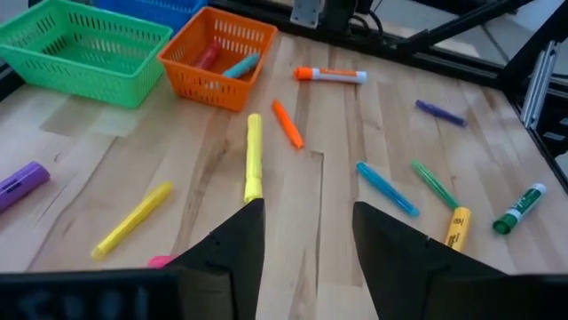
When handing tools across in bottom-to-top image order, which of the turquoise marker at (x=240, y=69) or the yellow marker at (x=138, y=214) passes over first?
the yellow marker

With the camera looking straight north, which compass direction, west or east, leads from the turquoise marker at (x=240, y=69) toward the yellow marker at (x=138, y=214)?
west

If a person looks straight into the lens, is the turquoise marker at (x=240, y=69) on their right side relative to the yellow marker at (x=138, y=214)?
no

